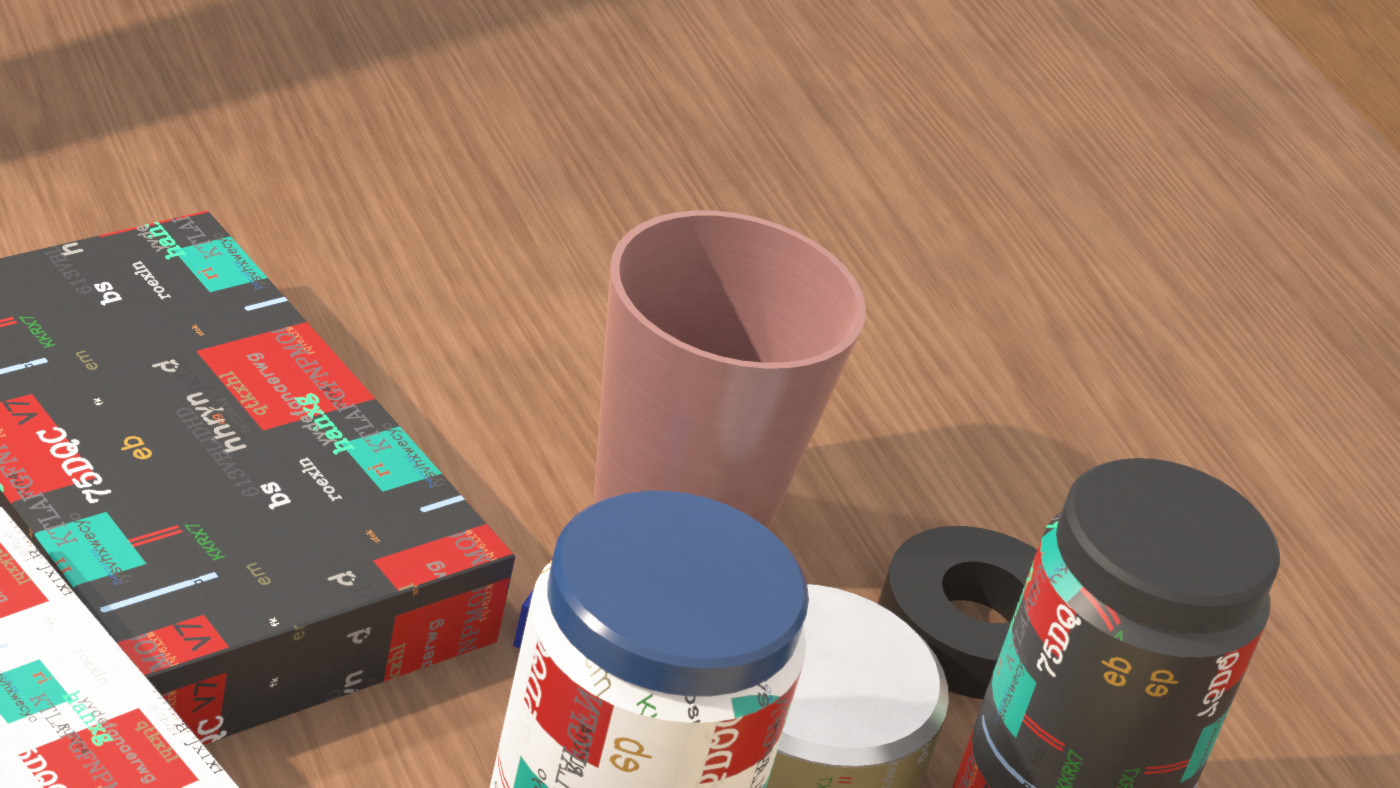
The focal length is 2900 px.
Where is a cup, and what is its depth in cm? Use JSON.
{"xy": [707, 398], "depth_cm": 95.9}
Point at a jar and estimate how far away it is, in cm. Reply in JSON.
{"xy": [656, 651], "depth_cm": 80.3}
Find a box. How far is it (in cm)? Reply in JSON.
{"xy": [226, 481], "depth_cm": 95.6}
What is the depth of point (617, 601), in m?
0.81
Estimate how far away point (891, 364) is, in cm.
115.3
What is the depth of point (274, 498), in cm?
95.4
